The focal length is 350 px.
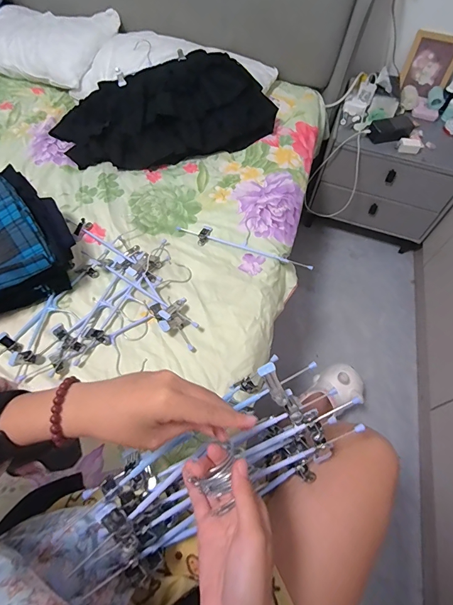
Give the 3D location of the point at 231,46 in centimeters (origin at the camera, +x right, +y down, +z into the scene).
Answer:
(1.5, -79.9, 100.7)

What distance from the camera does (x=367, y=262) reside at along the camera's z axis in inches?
50.63

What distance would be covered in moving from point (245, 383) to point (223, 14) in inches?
42.05

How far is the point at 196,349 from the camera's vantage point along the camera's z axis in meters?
0.628

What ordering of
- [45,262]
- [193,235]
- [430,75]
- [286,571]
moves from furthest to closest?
[430,75], [193,235], [45,262], [286,571]

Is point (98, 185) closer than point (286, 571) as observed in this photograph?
No

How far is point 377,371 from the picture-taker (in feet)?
3.578

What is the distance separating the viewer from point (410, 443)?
38.91 inches

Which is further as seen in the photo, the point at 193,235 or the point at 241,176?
the point at 241,176

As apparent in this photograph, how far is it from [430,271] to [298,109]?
67.2 cm

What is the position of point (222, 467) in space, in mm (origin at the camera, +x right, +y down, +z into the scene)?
(-3, 150, 349)

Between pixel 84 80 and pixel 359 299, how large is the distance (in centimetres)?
108.8

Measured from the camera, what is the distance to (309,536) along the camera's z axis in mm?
409

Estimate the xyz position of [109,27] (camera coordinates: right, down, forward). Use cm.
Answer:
(-34.7, -81.2, 95.7)

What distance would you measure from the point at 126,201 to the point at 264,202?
1.050 feet

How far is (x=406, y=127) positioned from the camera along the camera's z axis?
98.2cm

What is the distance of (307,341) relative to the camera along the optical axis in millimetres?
1151

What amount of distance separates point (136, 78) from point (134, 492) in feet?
3.151

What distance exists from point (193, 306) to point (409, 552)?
0.792 metres

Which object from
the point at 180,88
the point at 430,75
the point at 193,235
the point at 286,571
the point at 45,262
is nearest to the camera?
the point at 286,571

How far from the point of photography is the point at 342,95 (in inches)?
40.19

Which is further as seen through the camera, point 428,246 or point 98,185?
point 428,246

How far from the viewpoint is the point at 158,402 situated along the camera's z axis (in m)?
0.305
